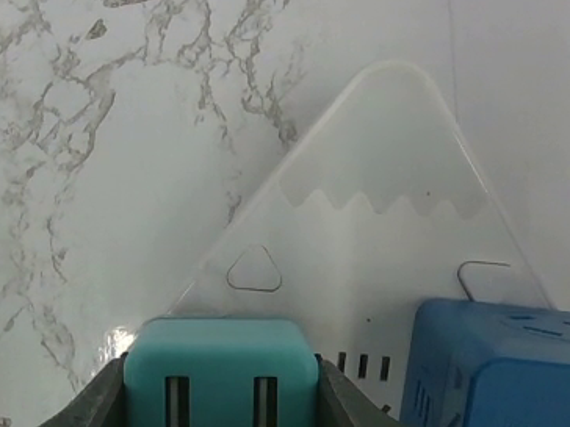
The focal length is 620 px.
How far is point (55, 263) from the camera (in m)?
0.221
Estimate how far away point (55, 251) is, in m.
0.222
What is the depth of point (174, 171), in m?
0.221
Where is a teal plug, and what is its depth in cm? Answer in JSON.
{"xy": [220, 404], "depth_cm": 12.6}
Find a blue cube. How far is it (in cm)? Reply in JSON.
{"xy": [564, 398], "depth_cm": 11.3}
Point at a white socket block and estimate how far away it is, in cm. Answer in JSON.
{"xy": [360, 210], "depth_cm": 16.7}
